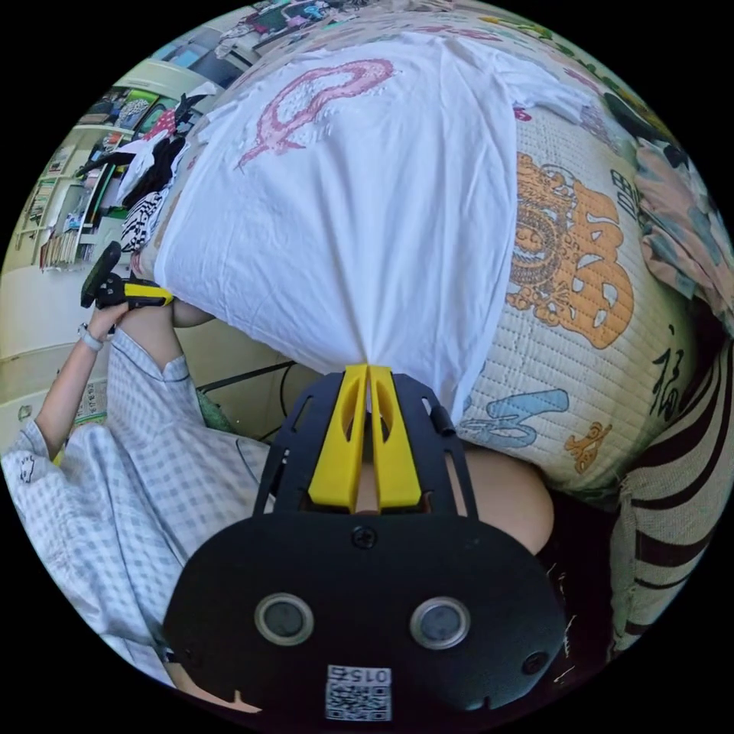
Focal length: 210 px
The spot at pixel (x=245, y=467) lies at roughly 200 mm from the camera.
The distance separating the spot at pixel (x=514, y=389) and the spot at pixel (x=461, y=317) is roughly 73 mm.
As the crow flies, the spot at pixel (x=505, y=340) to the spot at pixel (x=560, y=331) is 51 mm.
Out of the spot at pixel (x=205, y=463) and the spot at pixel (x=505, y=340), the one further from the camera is the spot at pixel (x=205, y=463).
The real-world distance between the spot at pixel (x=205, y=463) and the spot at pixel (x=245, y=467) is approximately 49 mm.
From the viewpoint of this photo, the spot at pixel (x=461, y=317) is 155 mm away.
